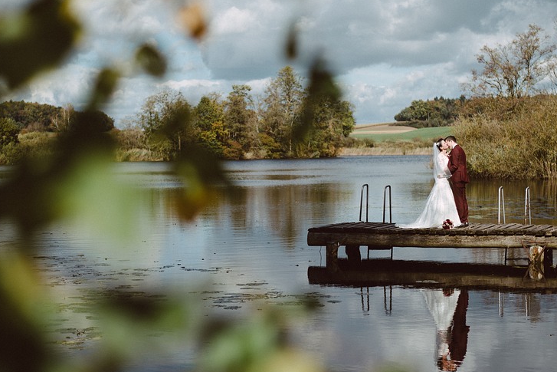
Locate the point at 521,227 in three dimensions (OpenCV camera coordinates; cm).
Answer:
(476, 81, 1579)

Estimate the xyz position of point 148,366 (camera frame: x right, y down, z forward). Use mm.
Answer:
(-175, 241, 1086)

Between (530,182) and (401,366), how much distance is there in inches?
1711

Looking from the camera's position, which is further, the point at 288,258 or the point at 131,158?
the point at 288,258

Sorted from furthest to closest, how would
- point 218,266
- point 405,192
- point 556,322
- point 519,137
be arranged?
point 519,137 → point 405,192 → point 218,266 → point 556,322

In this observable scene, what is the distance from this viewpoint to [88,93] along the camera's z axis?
2.49 feet

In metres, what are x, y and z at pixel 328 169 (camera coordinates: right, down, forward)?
(4.40, -1.42, 71.40)

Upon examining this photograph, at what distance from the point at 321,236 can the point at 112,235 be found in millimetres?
16301

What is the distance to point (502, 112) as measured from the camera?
5290 centimetres

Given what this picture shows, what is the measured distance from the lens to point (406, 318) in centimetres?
1252

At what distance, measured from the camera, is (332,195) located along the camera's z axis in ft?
126

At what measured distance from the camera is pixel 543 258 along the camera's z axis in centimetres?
1586

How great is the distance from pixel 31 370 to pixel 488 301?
45.4ft

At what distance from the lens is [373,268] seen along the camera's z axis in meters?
17.6

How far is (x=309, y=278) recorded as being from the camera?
16340 mm

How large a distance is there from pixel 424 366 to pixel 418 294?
16.1 feet

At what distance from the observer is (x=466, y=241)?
15890mm

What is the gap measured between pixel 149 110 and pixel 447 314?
12.3 metres

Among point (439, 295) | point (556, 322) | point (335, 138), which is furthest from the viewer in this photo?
point (439, 295)

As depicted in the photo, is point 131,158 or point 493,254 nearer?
point 131,158

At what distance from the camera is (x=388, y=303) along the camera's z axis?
544 inches

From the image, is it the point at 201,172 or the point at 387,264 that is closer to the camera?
the point at 201,172

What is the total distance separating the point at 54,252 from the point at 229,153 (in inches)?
738
